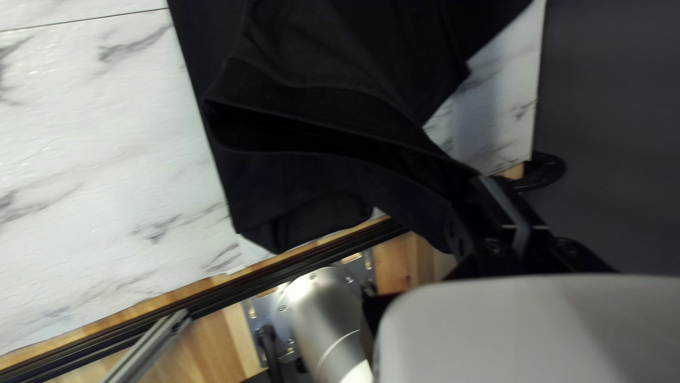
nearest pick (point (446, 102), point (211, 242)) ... point (211, 242)
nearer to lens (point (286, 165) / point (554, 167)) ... point (286, 165)
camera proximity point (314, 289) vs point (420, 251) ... point (314, 289)
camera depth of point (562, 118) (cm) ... 57
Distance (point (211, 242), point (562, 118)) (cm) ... 54
